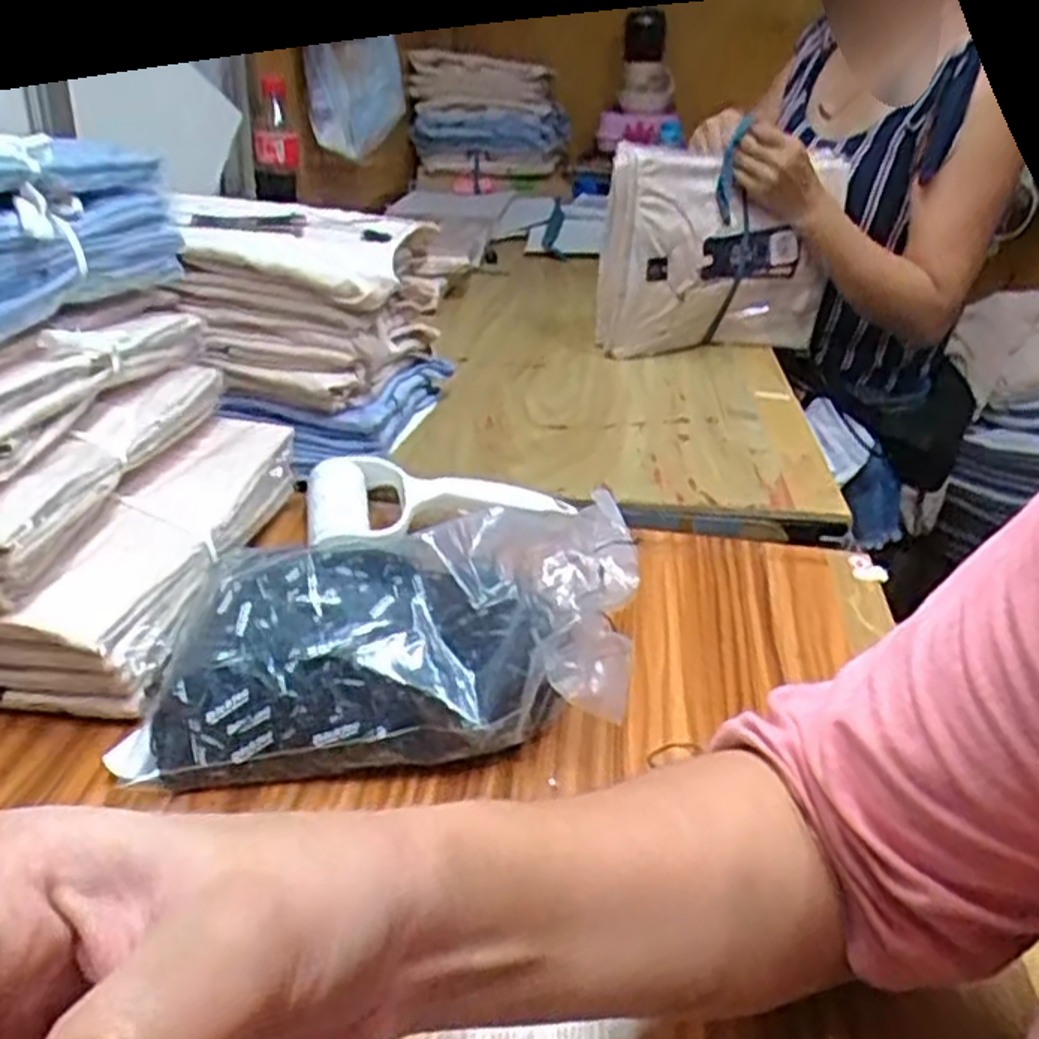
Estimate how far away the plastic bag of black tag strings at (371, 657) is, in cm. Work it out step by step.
Opposite edges: (102, 759), (630, 669)
True span ≈ 28.8 cm
Span in pixels = √((630 − 102)² + (759 − 669)²) = 536 px
Focal length ≈ 920 px
Depth = focal length × true span / span in pixels = 920 × 28.8 / 536 = 49.4 cm
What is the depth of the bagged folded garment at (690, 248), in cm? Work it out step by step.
Opposite edges: (596, 283), (824, 281)
True span ≈ 25.0 cm
Span in pixels = √((824 − 596)² + (283 − 281)²) = 228 px
Depth = focal length × true span / span in pixels = 920 × 25.0 / 228 = 100.9 cm
